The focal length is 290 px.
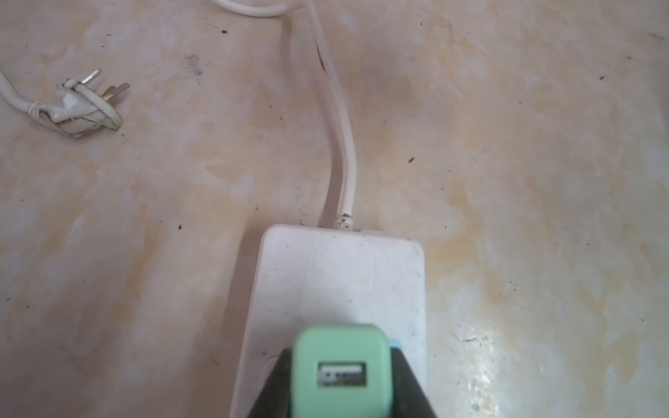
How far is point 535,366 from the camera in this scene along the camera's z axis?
0.151 m

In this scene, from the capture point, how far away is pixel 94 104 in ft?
0.536

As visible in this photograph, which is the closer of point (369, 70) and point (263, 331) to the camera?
point (263, 331)

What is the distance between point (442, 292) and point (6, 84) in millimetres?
304

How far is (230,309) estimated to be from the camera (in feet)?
0.506

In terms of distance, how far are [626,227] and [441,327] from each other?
0.459 feet

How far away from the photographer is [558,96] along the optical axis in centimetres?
21.5

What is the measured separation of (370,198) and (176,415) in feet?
0.466

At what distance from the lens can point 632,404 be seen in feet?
0.482

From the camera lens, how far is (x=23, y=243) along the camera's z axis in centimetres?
16.1

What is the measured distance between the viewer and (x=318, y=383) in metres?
0.072

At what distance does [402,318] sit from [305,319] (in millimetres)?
41

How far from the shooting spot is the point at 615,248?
17.6 centimetres

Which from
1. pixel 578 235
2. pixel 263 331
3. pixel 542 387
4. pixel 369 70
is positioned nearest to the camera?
pixel 263 331

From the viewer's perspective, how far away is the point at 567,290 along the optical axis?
0.165m

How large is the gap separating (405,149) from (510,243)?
0.084m

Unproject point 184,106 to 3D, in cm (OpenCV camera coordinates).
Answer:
(-10.1, -6.5, 19.6)

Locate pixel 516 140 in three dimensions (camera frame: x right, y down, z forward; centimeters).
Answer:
(12.8, -4.5, 20.0)

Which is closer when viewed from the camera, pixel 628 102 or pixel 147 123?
pixel 147 123

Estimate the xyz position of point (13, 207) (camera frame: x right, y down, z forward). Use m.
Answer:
(-0.182, -0.001, 0.167)

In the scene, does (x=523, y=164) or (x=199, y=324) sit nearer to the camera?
(x=199, y=324)

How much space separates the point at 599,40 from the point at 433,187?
0.210 metres

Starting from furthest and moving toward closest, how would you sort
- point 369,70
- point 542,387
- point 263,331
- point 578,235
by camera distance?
point 369,70 > point 578,235 > point 542,387 > point 263,331
